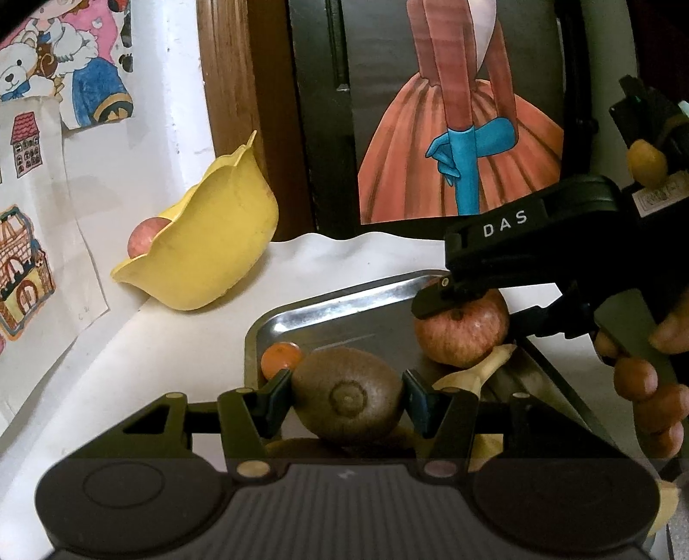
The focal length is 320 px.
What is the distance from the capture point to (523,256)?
120mm

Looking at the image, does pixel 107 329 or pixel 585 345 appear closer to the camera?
pixel 585 345

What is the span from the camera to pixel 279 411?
0.380 feet

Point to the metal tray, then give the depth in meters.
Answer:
[302, 312], 0.284 meters

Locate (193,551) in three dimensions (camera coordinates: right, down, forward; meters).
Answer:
(-0.024, 0.039, 0.033)

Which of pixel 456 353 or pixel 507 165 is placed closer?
pixel 456 353

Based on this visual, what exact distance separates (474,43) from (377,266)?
61.6cm

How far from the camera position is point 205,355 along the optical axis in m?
0.263

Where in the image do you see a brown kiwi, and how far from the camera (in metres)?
(348,401), 0.120 metres

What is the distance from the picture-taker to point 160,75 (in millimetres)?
327

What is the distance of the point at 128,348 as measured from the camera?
27.5cm

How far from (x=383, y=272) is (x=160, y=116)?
0.396 meters

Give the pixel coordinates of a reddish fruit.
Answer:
(149, 237)

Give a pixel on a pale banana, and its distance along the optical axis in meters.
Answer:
[474, 375], 0.165 meters

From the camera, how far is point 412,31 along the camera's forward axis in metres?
0.489

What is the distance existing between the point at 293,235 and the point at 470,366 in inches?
17.35

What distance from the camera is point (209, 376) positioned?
0.241m

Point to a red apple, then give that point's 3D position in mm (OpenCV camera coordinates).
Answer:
(463,336), at (71, 23, 184)

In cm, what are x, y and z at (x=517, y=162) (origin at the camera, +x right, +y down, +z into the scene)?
(44.0, -34.9, 68.2)

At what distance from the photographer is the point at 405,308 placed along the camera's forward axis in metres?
0.284

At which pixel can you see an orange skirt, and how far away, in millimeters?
(411,150), 640 millimeters

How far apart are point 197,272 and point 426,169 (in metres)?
0.579

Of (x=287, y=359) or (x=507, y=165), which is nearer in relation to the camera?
(x=287, y=359)
